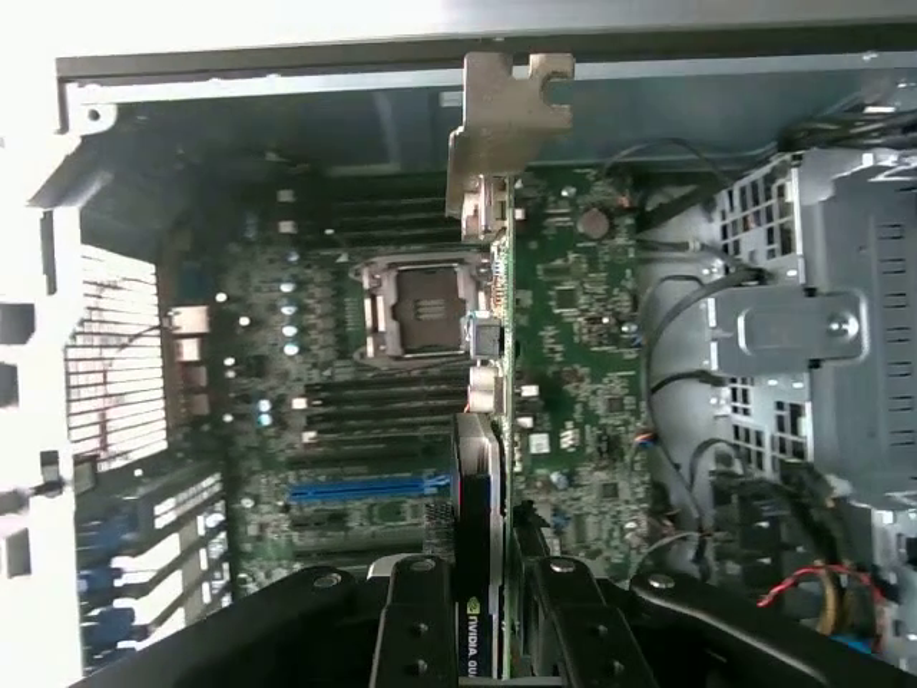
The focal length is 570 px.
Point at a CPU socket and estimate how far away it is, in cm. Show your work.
Position in the image: (419, 300)
Edges: (365, 311), (477, 307)
Apparent size = √((477 − 365)² + (311 − 307)²) = 112 px
Actual size ≈ 7.4 cm
Depth = focal length × actual size ÷ apparent size = 570 × 7.4 ÷ 112 = 37.7 cm
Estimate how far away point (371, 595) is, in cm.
10.1
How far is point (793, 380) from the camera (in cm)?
32.0
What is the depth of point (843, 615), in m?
0.304
